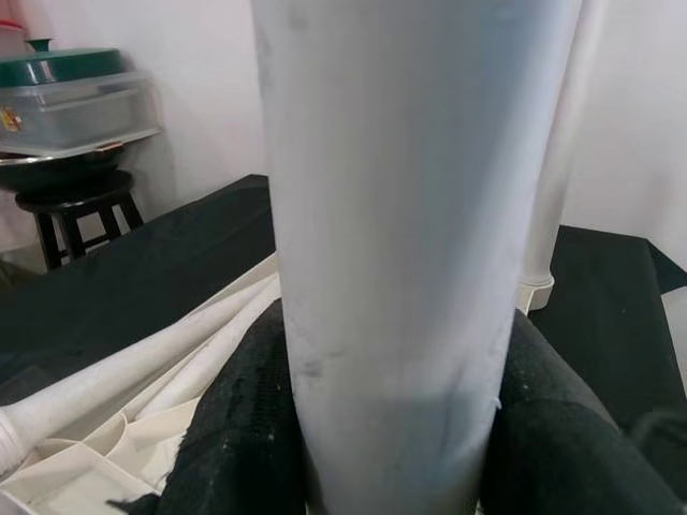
- pixel (x=63, y=200) to the green-lidded container at (x=66, y=97) straight line: 20 cm
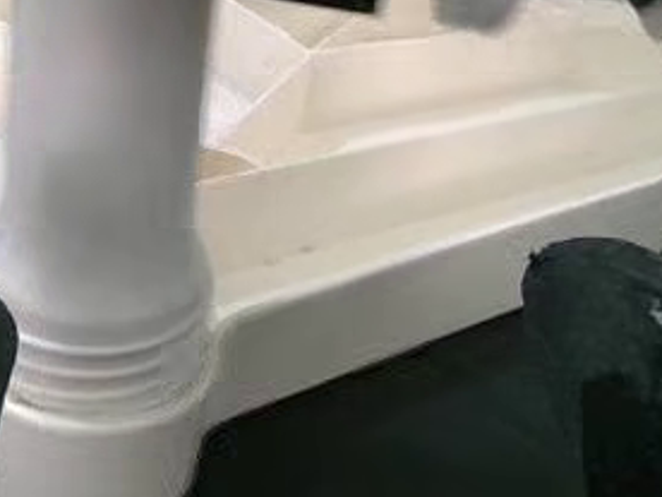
- pixel (x=322, y=464) to the socket at (x=94, y=380) straight line: 7 cm
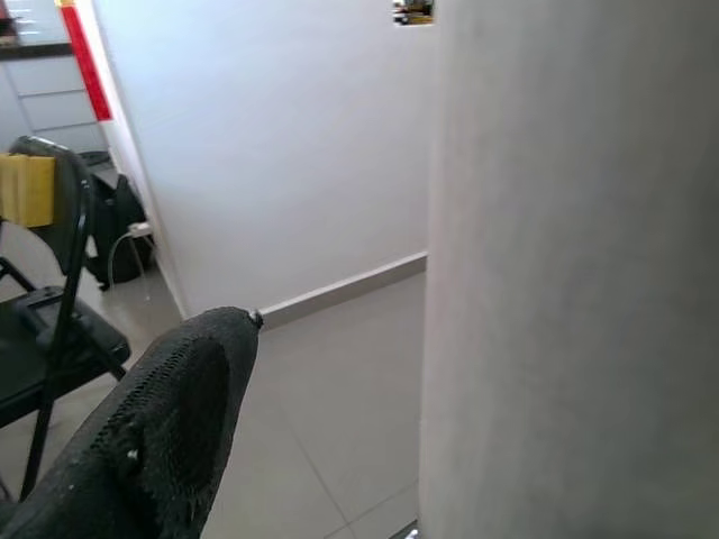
- the black chair at (x=45, y=326) to pixel (x=663, y=153) straight line: 114 cm
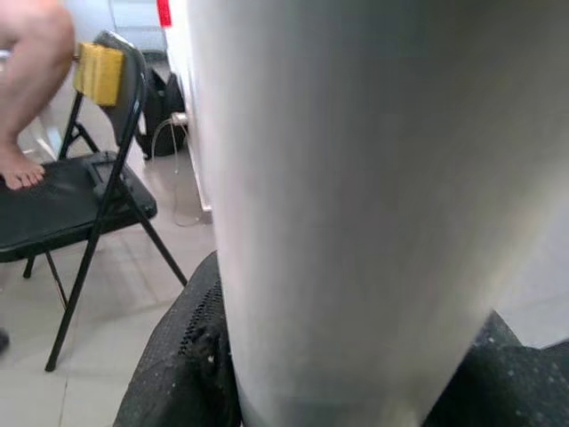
- pixel (x=273, y=331) to the leg at (x=28, y=84) straight line: 111 cm
